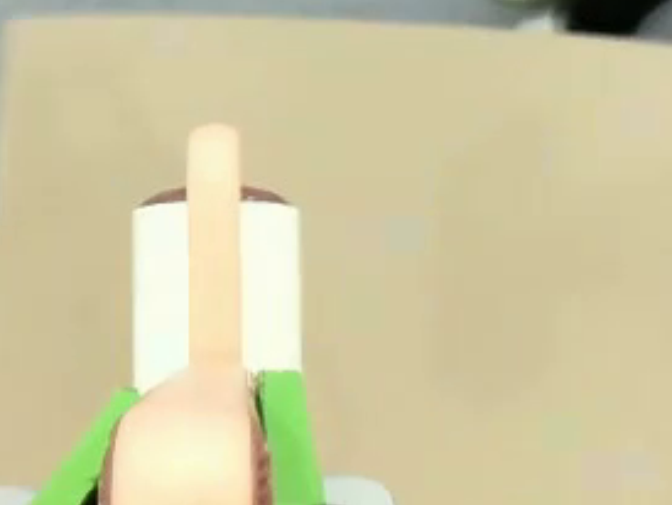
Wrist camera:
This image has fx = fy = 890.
Comparing the spot at (548, 50) and the spot at (521, 469), the more distant object is the spot at (548, 50).
The camera is separated from the spot at (153, 155) by 439 mm.
As the crow flies, the spot at (23, 275) to the spot at (15, 82) is 105 mm.
Looking through the camera, the spot at (45, 87) is about 436 mm away.
The estimated distance from the spot at (400, 310) to the spot at (548, 50) is 194 mm.
From the viewpoint of this photo, the spot at (400, 310) is 447 mm away.
